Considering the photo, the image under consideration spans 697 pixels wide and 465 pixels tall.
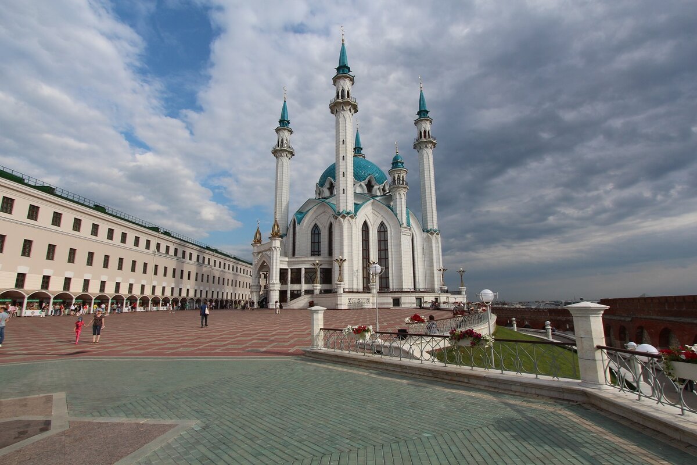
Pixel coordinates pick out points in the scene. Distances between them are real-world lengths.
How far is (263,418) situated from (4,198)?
2997cm

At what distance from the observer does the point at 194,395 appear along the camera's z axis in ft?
19.3

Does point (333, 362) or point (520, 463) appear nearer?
point (520, 463)

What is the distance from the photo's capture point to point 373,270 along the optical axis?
1430 centimetres

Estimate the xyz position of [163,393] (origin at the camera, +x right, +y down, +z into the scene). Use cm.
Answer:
(-324, 282, 602)

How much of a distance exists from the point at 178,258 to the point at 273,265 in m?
14.2

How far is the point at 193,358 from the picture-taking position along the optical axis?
31.1 feet

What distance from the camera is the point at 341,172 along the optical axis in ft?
131

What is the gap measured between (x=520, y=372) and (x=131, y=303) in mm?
38494

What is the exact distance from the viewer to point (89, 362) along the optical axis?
912cm

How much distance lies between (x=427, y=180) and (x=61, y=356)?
43256 mm

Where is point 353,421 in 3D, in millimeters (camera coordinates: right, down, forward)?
(66, 2522, 4598)

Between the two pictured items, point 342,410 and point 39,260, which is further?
point 39,260

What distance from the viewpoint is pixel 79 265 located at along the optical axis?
29062mm

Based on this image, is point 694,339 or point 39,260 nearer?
point 694,339

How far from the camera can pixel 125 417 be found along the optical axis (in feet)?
15.9

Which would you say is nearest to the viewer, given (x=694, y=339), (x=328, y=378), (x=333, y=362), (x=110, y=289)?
(x=328, y=378)

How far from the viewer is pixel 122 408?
5234 millimetres

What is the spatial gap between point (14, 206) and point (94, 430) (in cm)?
2875

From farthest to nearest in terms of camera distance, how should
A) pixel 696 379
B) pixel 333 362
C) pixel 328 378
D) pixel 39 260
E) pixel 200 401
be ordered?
pixel 39 260, pixel 333 362, pixel 328 378, pixel 200 401, pixel 696 379

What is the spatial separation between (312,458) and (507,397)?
3733 mm

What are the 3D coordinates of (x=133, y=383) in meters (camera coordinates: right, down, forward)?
(-4.21, 2.96, 6.73)

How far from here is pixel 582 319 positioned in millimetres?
5609
